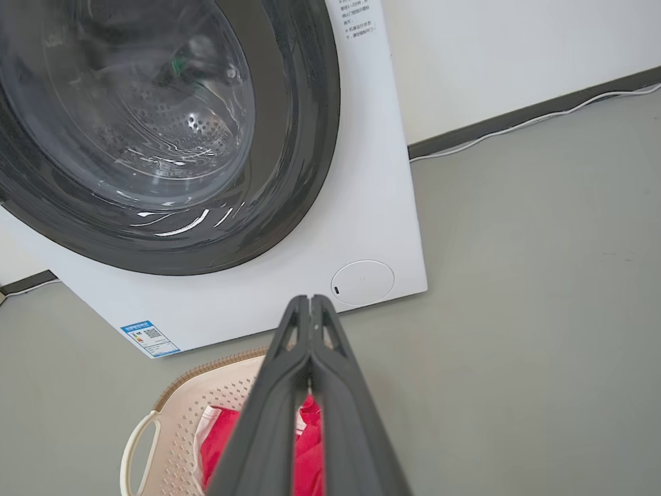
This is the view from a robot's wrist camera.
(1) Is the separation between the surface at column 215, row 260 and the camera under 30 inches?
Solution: Yep
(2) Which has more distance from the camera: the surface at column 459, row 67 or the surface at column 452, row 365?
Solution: The surface at column 459, row 67
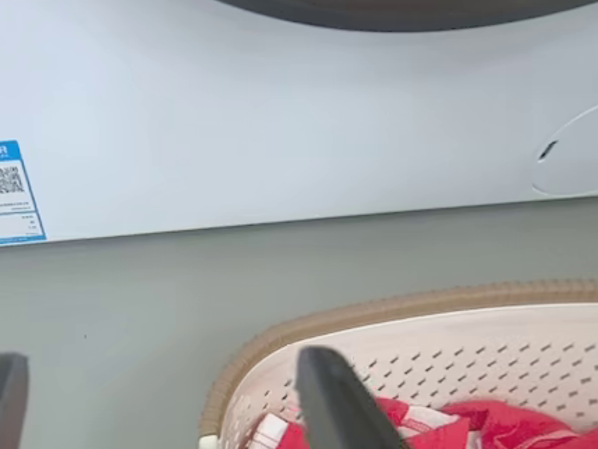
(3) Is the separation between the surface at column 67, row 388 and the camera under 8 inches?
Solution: Nope
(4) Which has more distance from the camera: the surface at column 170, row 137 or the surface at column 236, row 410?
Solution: The surface at column 170, row 137
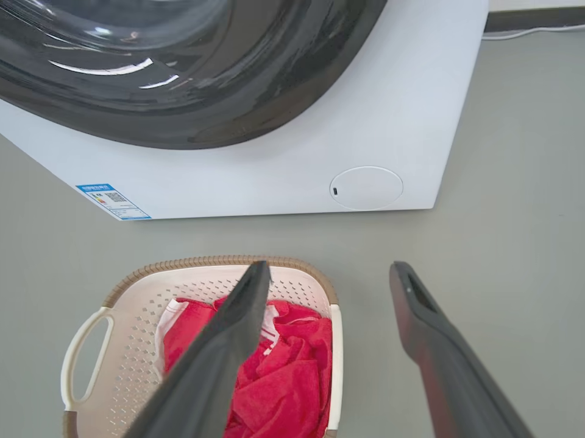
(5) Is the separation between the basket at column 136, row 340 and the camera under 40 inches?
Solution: Yep
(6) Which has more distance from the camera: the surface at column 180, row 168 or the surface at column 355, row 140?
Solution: The surface at column 180, row 168
